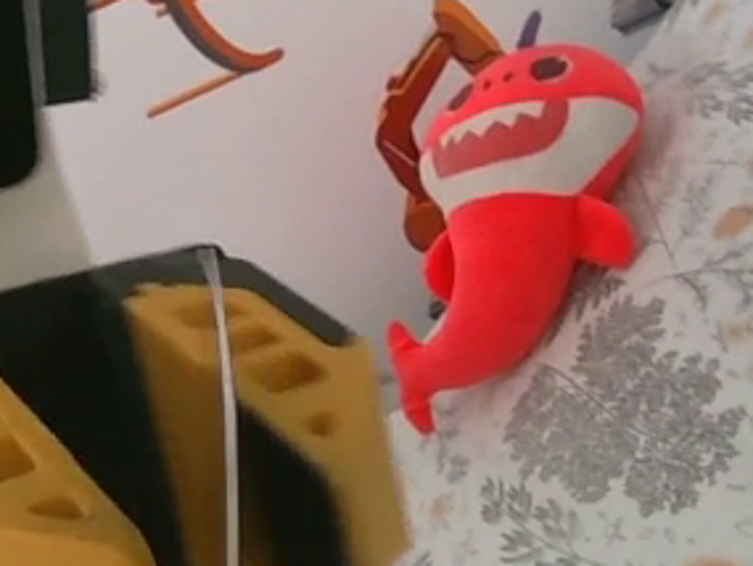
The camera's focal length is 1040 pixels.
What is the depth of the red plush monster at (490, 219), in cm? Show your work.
Actual size ≈ 11.9 cm
Endpoints: (420, 151), (566, 293)
Size in the image = √((566 − 420)² + (293 − 151)²) = 204 px
Depth = focal length × actual size ÷ size in the image = 1040 × 11.9 ÷ 204 = 60.7 cm
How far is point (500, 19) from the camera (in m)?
0.736
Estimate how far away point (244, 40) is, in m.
0.715
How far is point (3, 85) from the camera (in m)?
0.182
